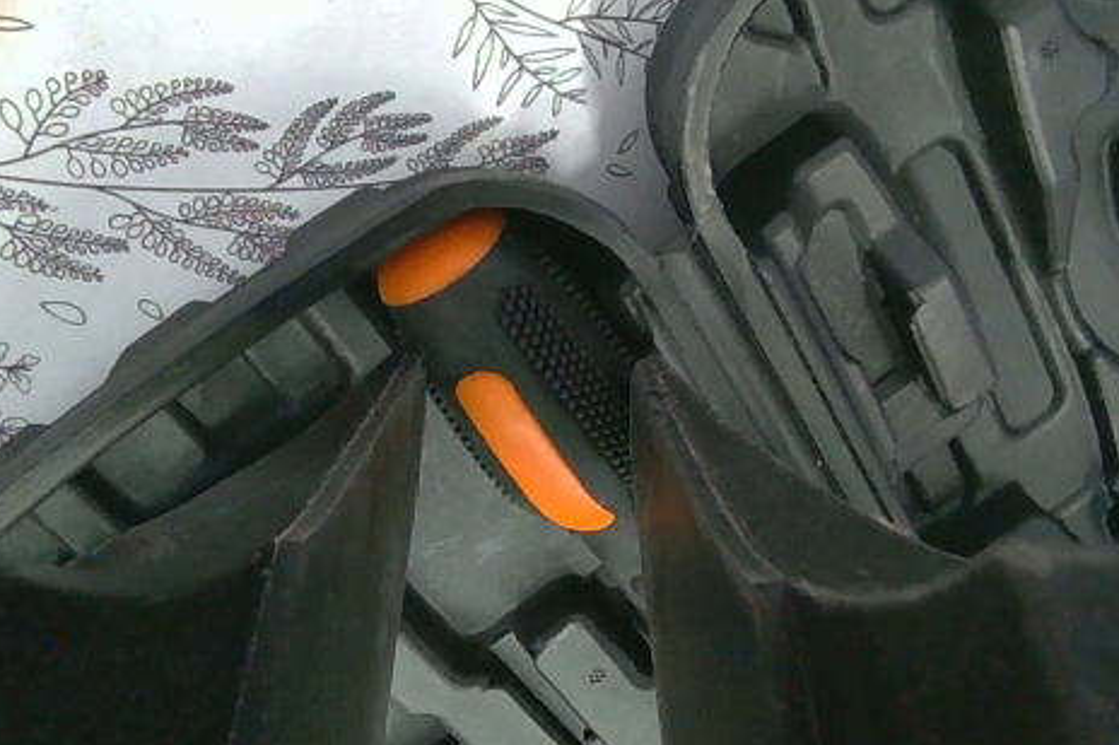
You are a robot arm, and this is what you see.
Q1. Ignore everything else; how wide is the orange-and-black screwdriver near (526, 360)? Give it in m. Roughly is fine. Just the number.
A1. 0.03

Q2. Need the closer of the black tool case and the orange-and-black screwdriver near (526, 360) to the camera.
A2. orange-and-black screwdriver

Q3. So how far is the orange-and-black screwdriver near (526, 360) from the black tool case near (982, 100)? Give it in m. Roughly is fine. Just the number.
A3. 0.10

